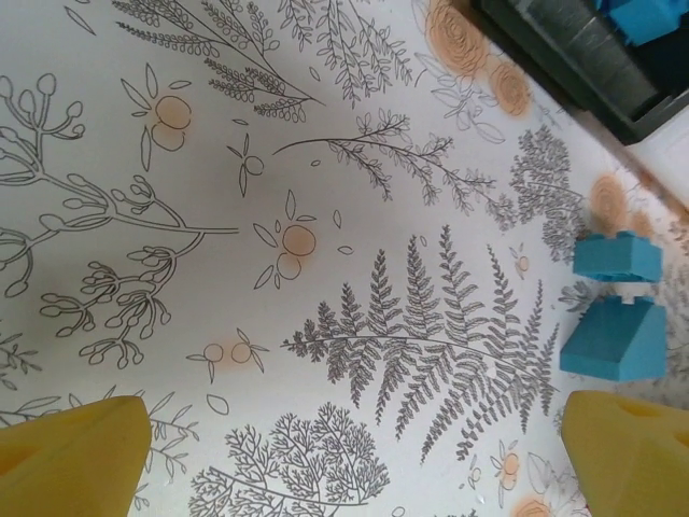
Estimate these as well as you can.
Of the spot at pixel [295, 419] and the spot at pixel [504, 164], the one nearer the lens is the spot at pixel [295, 419].
The camera sees the spot at pixel [566, 153] at a depth of 239 mm.
Of the spot at pixel [565, 192] and the spot at pixel [455, 189], the one sitting further away is the spot at pixel [565, 192].
The depth at the spot at pixel [90, 38] is 120 mm.
The vector from the spot at pixel [504, 164] to the spot at pixel [90, 38] has a length of 178 mm.
The spot at pixel [66, 268] has a depth from the camera of 115 mm.
